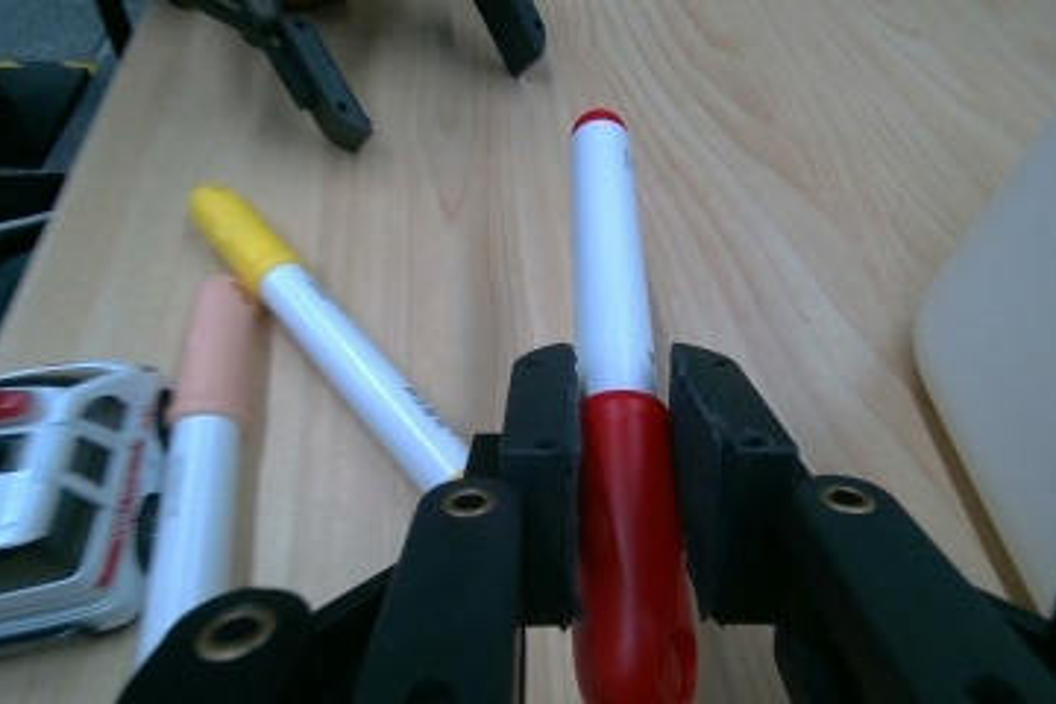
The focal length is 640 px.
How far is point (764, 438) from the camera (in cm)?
7.5
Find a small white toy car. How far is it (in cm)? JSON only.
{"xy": [57, 435], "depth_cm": 11.8}
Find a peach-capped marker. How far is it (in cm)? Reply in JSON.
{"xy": [209, 415], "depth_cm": 14.7}
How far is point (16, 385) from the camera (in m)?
0.128
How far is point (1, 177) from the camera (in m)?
0.330
